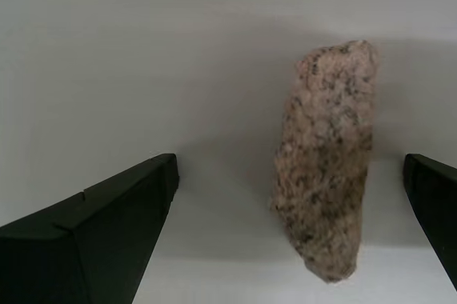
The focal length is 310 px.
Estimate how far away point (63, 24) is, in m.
0.120
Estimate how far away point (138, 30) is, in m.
0.119
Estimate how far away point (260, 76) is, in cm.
11.6
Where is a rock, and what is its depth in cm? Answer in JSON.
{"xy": [322, 156], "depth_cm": 7.7}
